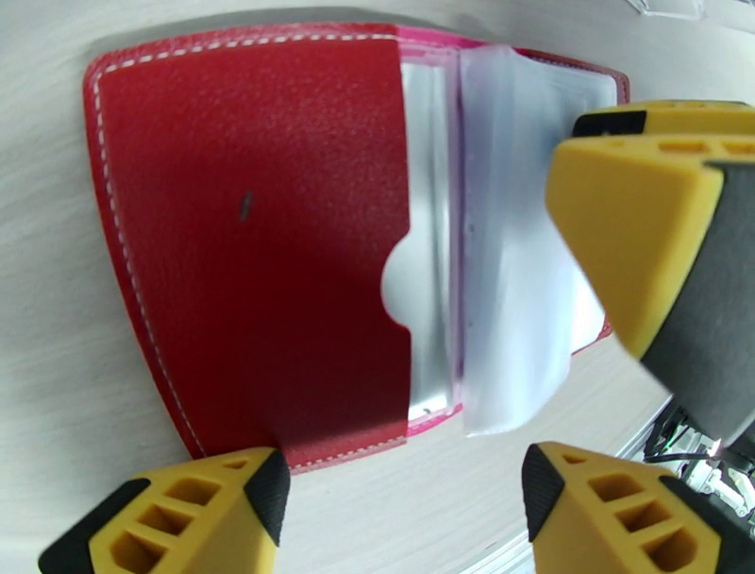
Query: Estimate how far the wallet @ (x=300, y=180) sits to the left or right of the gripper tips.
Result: 1.8 cm to the left.
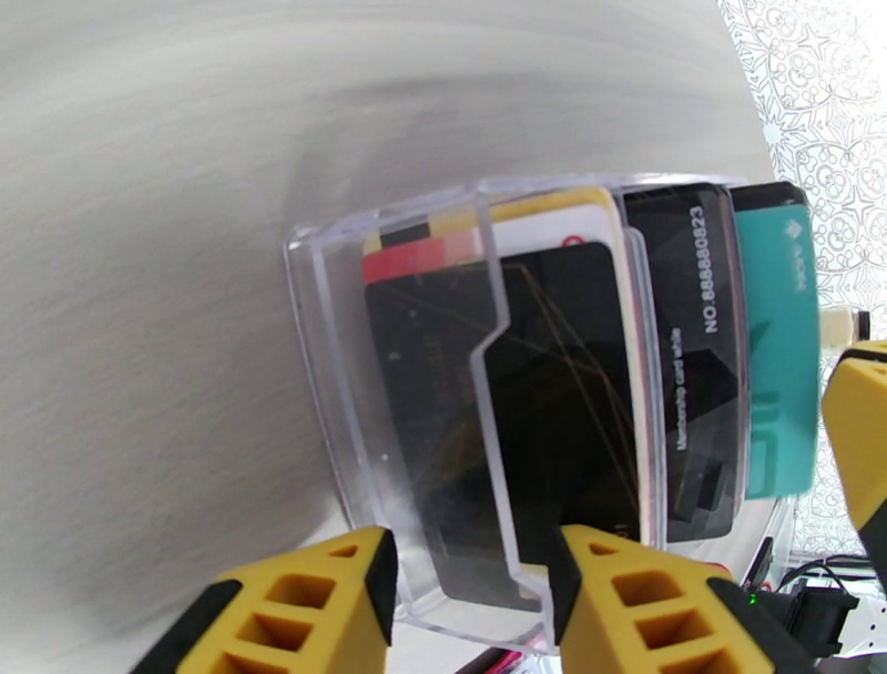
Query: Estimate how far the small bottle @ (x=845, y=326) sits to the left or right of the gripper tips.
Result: 36.8 cm to the right.
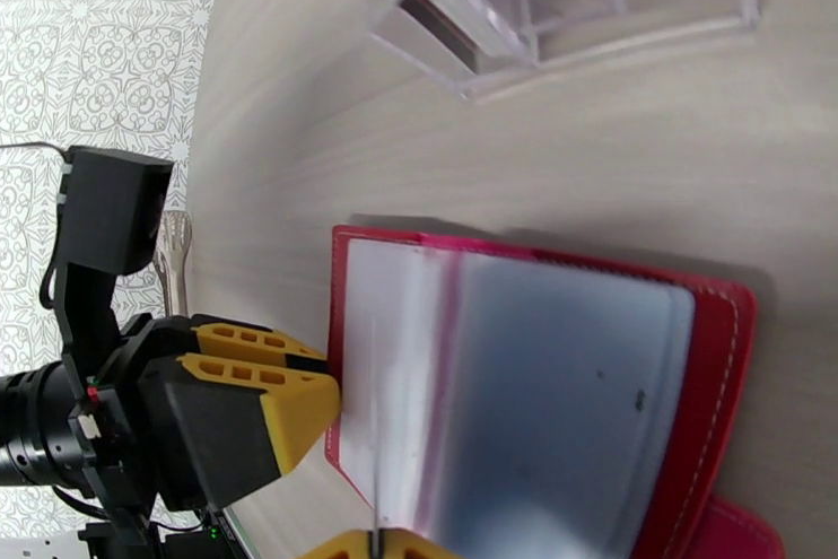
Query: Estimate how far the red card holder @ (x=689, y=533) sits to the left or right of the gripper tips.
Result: 6.0 cm to the right.
